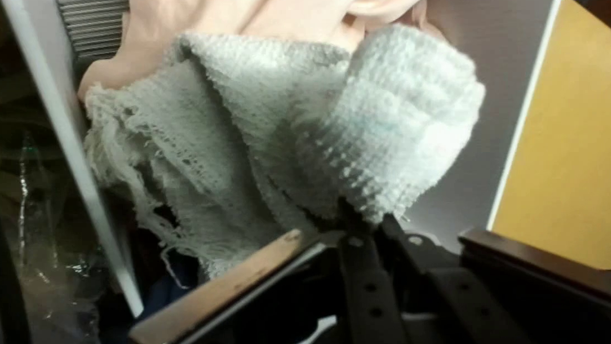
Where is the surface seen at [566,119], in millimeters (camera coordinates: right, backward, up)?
(388, -618, 78)

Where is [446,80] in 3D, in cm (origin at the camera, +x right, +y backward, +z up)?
(4.7, -13.9, 3.1)

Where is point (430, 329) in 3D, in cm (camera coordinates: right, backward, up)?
(2.8, -9.1, -3.5)

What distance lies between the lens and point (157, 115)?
178mm

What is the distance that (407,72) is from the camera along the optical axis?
0.455ft

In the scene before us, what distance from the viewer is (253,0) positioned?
0.223 metres

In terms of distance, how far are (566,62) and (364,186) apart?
539mm

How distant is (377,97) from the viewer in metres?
0.138

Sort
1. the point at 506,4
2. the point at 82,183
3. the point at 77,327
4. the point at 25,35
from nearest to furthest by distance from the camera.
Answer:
the point at 25,35 → the point at 82,183 → the point at 77,327 → the point at 506,4

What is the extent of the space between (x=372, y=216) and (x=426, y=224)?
284 millimetres

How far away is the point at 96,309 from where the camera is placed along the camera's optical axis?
0.218 meters

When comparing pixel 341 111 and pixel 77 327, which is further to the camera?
pixel 77 327

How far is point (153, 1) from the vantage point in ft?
0.729

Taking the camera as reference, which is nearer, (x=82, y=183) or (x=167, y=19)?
(x=82, y=183)

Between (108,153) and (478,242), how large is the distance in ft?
0.485

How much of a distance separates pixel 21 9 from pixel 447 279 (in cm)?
15.3

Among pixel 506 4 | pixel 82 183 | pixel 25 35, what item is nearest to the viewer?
pixel 25 35

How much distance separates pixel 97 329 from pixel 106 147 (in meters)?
0.108

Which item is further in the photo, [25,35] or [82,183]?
[82,183]

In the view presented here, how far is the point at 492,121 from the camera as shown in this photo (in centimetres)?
31.3

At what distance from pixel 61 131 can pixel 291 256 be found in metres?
0.104

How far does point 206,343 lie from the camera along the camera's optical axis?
8.7 cm

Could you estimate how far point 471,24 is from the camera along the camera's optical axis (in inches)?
12.03
